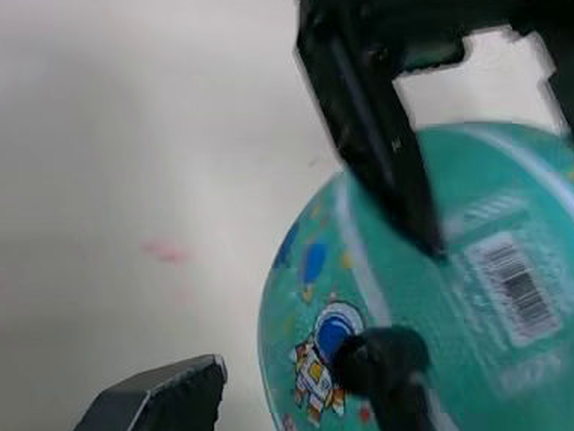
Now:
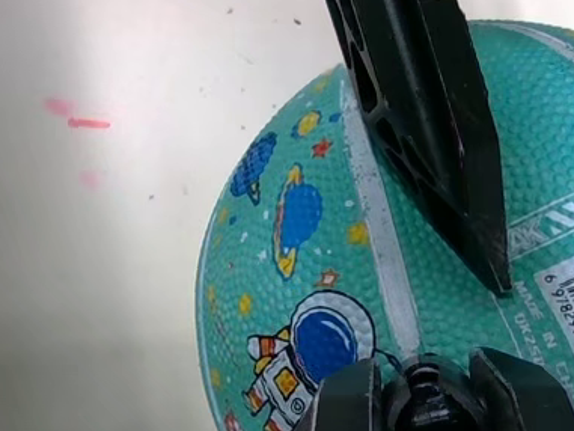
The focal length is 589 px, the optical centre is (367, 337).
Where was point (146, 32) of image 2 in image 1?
[206, 190]
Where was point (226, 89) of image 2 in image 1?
[268, 219]
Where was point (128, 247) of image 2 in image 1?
[212, 340]
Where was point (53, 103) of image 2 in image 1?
[148, 248]
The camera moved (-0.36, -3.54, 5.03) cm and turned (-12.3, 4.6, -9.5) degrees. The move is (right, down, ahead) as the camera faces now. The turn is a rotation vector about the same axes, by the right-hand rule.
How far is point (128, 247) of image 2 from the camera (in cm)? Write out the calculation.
Match in image 1: (212, 340)
Lens distortion: small
Corrected for the turn = (212, 340) rotated by (12.3, -4.6, 9.5) degrees = (168, 179)
Disparity in y = 179 - 247 = -68 px
Pixels from centre = 179 - 337 = -158 px
Depth = (focal length * move down - pixels from centre * move ahead) / disparity = (589 * (-3.54) - (-158) * 5.03) / (-68) = (-2085.06 - (-794.74)) / (-68) = -1290.32 / (-68) = 19.0 cm
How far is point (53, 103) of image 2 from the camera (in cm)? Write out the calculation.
Match in image 1: (148, 248)
Lens distortion: too large to triangulate
Estimated depth ≈ 19.0 cm
